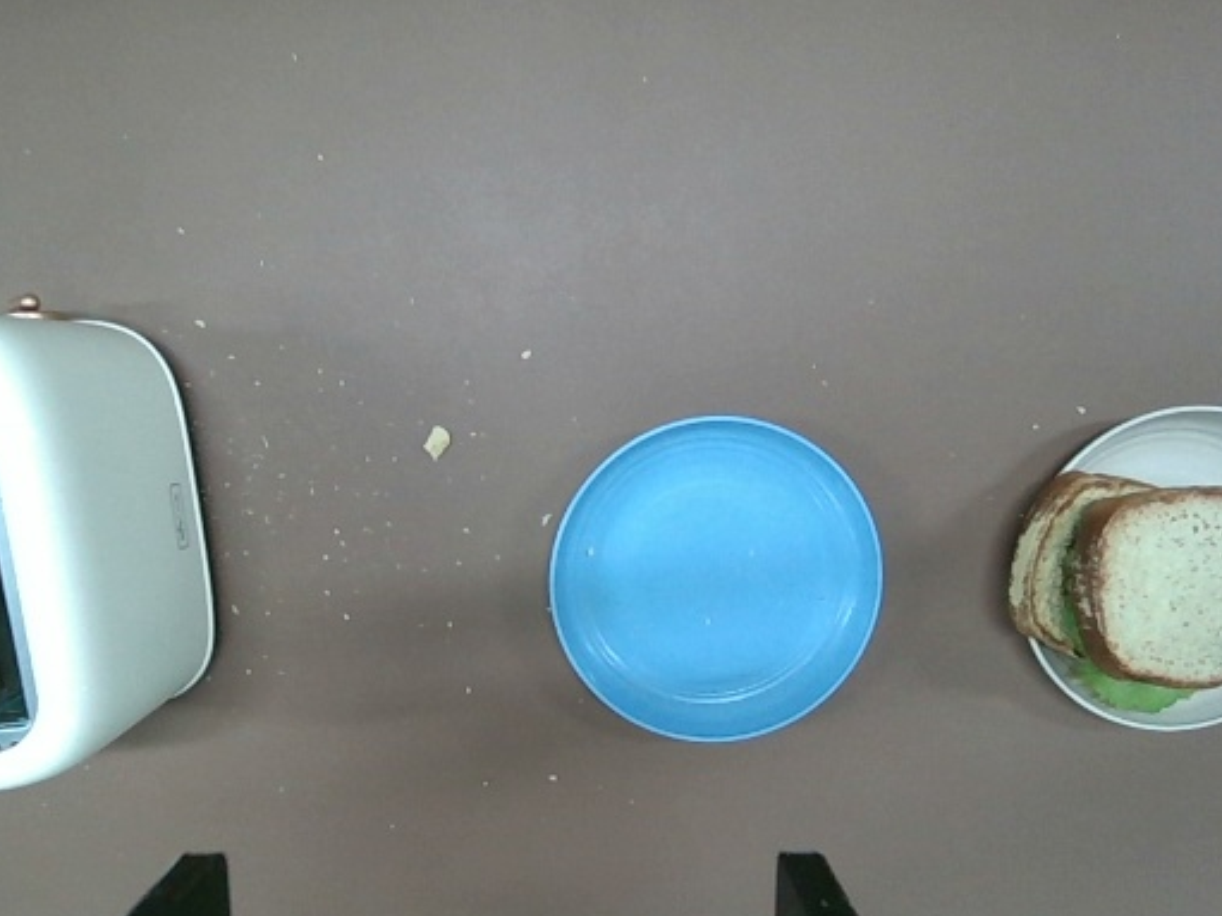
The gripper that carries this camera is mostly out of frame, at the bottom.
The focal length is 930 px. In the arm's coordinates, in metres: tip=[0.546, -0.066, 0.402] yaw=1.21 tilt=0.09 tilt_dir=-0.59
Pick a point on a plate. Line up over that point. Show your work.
Plate: at (713, 548)
Where the gripper would land: (561, 504)
Gap right in the image ~ 0.092 m
Gap up in the image ~ -0.028 m
Image right, in the arm's axes = (cos(yaw), sin(yaw)) = (cos(1.21), sin(1.21)) = (0.353, 0.936)
Image up, in the arm's axes = (-sin(yaw), cos(yaw)) = (-0.936, 0.353)
Move = gap right * image right + gap up * image up = 0.092 * (0.353, 0.936) + (-0.028) * (-0.936, 0.353) = (0.059, 0.076) m
Target = tip + move = (0.546, -0.066) + (0.059, 0.076) = (0.605, 0.010) m
Distance to move = sqrt(0.059**2 + 0.076**2) = 0.096 m
Already lined up (within 0.02 m)? 0.096 >= 0.02, so no
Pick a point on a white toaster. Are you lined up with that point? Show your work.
White toaster: at (1, 582)
Where the gripper would land: (561, 504)
Gap right in the image ~ -0.263 m
Gap up in the image ~ -0.008 m
Image right, in the arm's axes = (cos(yaw), sin(yaw)) = (cos(1.21), sin(1.21)) = (0.353, 0.936)
Image up, in the arm's axes = (-sin(yaw), cos(yaw)) = (-0.936, 0.353)
Move = gap right * image right + gap up * image up = -0.263 * (0.353, 0.936) + (-0.008) * (-0.936, 0.353) = (-0.085, -0.249) m
Target = tip + move = (0.546, -0.066) + (-0.085, -0.249) = (0.461, -0.315) m
Distance to move = sqrt((-0.085)**2 + (-0.249)**2) = 0.263 m
Lined up (within 0.02 m)? 0.263 >= 0.02, so no
